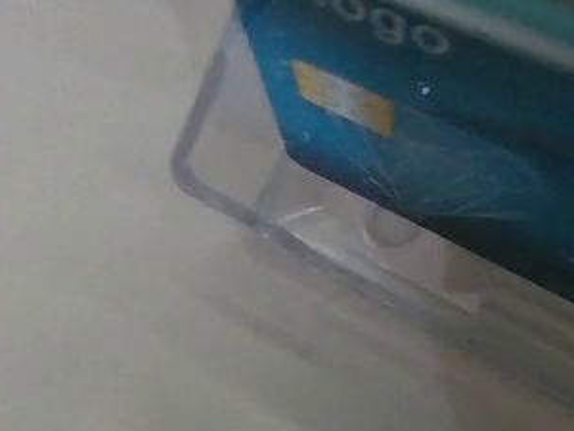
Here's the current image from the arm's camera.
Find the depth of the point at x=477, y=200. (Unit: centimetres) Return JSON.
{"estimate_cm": 8.3}

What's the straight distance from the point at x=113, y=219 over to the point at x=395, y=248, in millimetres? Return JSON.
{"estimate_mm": 44}

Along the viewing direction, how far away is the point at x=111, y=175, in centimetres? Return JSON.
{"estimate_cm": 11.7}

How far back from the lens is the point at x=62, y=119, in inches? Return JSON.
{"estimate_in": 4.8}

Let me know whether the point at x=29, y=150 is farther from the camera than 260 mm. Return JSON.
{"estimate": false}

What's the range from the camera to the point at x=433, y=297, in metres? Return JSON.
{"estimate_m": 0.102}

